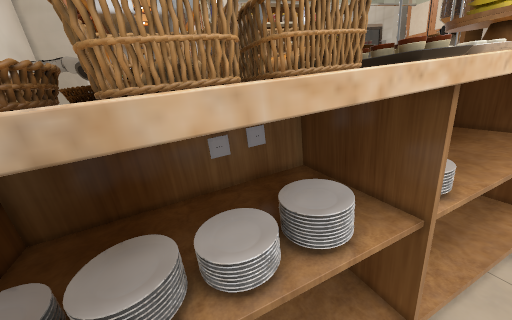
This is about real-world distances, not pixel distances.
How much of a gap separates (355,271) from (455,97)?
727 mm

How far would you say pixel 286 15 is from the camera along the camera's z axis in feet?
1.167

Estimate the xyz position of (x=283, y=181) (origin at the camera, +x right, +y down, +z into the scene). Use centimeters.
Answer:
(11.4, 8.9, 90.9)

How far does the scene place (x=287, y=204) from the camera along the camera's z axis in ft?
1.763

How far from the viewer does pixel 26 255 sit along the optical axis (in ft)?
2.119

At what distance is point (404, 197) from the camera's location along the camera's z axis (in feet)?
2.035

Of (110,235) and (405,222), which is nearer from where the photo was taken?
(405,222)

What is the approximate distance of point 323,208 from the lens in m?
0.518

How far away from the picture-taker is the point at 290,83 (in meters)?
0.265

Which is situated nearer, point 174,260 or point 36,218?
point 174,260

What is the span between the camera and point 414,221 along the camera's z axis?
0.586 metres

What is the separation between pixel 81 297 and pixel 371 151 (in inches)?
30.34

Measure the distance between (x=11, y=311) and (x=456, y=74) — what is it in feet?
2.969

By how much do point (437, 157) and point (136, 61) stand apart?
644mm

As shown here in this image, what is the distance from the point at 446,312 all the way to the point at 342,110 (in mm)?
861

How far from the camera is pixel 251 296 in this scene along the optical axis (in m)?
0.436

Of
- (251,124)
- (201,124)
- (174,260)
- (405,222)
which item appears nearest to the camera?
(201,124)

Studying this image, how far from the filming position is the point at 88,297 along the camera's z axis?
0.368m

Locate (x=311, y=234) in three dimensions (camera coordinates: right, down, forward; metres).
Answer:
(0.127, 0.170, 0.499)

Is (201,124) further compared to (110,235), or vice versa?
(110,235)

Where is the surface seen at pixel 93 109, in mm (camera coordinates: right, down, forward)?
(-143, -44, 193)

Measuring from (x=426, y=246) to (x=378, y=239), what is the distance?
0.579 feet

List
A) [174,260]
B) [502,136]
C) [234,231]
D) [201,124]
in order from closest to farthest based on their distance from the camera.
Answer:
[201,124], [174,260], [234,231], [502,136]
